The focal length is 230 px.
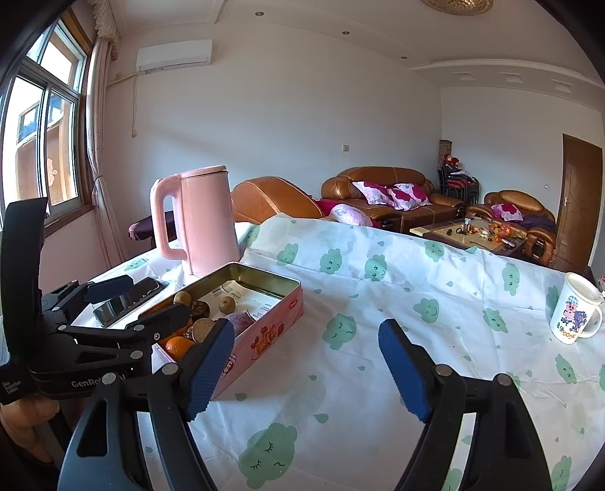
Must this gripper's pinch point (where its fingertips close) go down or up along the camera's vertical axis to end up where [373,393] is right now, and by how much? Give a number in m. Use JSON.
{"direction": "down", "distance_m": 0.101}

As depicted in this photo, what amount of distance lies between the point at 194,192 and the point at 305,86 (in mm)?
2704

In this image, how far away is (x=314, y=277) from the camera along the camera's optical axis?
0.43m

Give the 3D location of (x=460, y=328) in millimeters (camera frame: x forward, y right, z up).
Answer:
(274, 227, -99)

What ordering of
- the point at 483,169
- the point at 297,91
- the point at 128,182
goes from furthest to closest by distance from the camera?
the point at 483,169, the point at 297,91, the point at 128,182

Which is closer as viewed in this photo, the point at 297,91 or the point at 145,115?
the point at 145,115

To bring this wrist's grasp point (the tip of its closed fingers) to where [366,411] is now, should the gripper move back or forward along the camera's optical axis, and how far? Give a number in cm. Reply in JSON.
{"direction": "forward", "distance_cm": 5.6}

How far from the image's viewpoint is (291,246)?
1.646 ft

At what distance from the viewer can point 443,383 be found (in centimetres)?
6.1

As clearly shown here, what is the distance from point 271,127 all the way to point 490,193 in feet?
11.65

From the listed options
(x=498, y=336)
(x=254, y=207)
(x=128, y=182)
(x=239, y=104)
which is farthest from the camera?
(x=239, y=104)

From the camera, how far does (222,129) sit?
6.664ft

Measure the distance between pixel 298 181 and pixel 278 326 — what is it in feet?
8.43

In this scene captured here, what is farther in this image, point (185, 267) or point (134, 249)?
point (134, 249)

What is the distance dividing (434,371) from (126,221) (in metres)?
2.60

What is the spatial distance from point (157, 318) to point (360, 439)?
19.1cm

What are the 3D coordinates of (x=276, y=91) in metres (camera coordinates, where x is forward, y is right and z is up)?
(2.115, -0.328, 1.916)

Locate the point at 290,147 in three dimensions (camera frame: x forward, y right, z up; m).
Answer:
(2.444, -0.172, 1.301)

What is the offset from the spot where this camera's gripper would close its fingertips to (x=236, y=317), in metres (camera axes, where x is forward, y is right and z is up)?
(0.119, -0.078, -0.028)

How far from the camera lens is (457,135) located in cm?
326.3

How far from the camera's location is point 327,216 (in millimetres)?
1539

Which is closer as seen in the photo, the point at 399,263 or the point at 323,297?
the point at 323,297

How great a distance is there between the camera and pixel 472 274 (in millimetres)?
348

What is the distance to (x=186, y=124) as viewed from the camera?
1.82 m

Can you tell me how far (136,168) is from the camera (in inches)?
67.86

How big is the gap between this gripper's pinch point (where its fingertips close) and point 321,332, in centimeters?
17.8

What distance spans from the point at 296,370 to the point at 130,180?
96.89 inches
